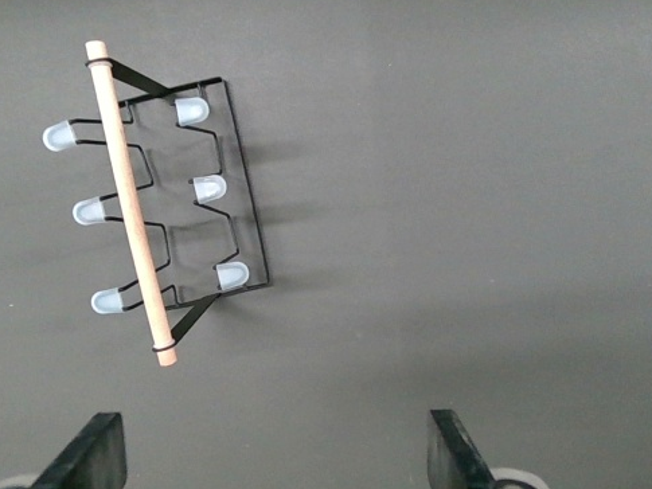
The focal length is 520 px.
Report the depth value at the spot at pixel column 566, row 89. No need to be exact. 56 cm
Tell me how far into the scene the spot at pixel column 276, row 273 sits, measured from the camera. No need to be exact. 57 cm
how far the spot at pixel column 300, row 313 from the spot at pixel column 566, row 89
No need to be exact. 37 cm
